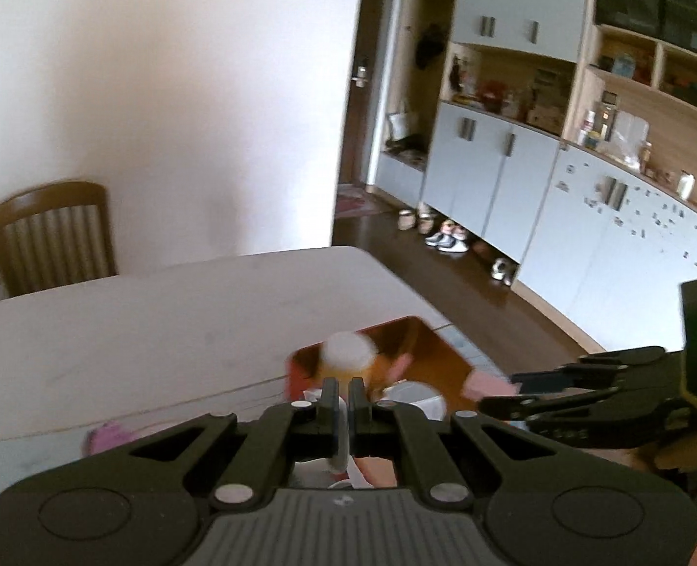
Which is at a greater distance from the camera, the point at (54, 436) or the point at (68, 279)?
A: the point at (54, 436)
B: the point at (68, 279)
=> B
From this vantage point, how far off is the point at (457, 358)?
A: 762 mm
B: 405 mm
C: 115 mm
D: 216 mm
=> B
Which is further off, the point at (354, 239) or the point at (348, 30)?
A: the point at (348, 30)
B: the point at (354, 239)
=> B
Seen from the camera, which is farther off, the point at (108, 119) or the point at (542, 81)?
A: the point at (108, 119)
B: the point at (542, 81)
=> B
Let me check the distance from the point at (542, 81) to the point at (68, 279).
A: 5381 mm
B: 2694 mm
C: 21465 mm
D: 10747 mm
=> B
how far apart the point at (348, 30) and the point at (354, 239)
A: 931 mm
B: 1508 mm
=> B
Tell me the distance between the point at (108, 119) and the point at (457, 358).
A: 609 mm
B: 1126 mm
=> B
